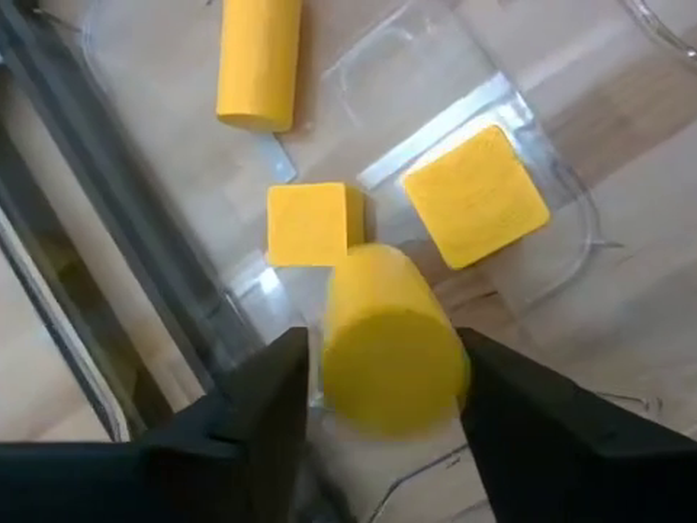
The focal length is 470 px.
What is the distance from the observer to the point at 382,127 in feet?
0.627

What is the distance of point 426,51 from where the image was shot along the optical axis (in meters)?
0.184

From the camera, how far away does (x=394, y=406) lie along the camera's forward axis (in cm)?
8.5

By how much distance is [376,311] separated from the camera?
0.082 meters

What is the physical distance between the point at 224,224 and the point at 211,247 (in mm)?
13

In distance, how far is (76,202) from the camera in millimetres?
221

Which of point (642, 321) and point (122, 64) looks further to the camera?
point (122, 64)

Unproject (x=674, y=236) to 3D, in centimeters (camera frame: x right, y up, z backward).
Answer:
(11.7, 0.9, -17.0)

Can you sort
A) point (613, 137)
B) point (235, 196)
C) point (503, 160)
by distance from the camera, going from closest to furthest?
point (503, 160), point (613, 137), point (235, 196)

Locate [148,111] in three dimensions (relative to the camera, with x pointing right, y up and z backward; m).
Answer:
(-0.093, 0.070, -0.215)

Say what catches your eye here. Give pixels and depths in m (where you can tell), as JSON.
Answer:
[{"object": "clear tray", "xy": [510, 109]}, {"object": "yellow block", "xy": [392, 359], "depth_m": 0.084}]

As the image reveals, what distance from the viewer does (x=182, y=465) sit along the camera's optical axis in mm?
40

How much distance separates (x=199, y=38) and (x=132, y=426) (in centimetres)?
17.7

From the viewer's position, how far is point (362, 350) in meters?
0.083

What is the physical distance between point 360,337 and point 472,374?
0.077ft

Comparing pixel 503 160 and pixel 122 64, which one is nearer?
pixel 503 160

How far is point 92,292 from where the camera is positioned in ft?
0.723

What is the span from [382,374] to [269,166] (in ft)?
0.462
